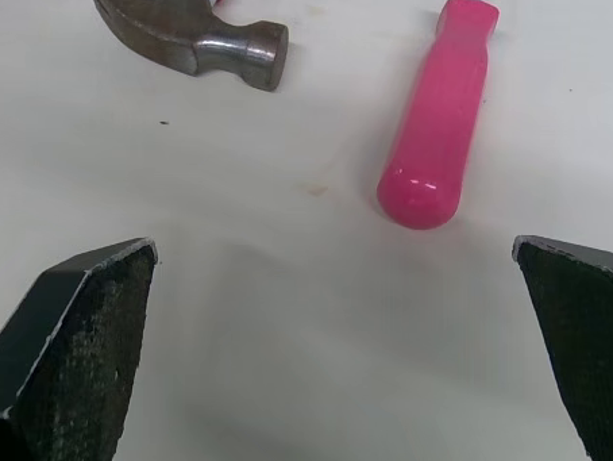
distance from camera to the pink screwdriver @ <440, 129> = 14.4 cm
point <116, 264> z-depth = 8.1 cm
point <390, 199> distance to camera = 14.1 cm
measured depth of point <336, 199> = 14.3 cm
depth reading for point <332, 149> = 15.2 cm
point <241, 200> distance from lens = 14.2 cm
